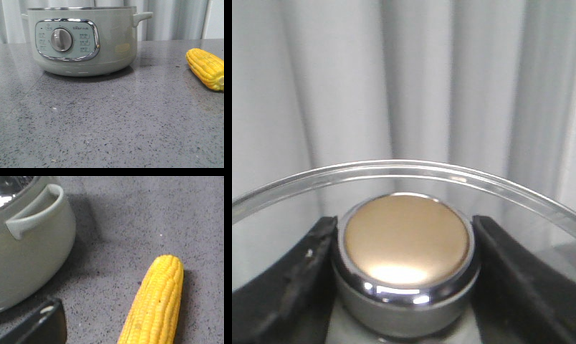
The distance from the gripper fingertips to the corn at (149, 325) is what in metres? Digits only. -> 0.167
